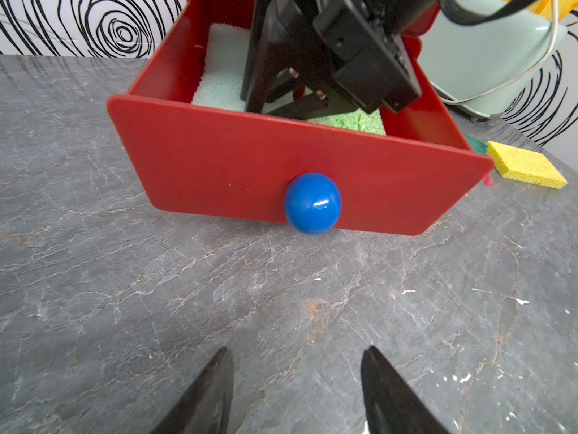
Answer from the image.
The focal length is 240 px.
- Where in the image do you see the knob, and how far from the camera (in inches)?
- [312, 202], 4.5 in
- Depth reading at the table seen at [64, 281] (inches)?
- 7.2 in
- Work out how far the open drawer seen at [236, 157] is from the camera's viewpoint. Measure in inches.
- 4.7 in
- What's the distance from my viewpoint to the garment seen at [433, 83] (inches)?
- I can't see the garment here.
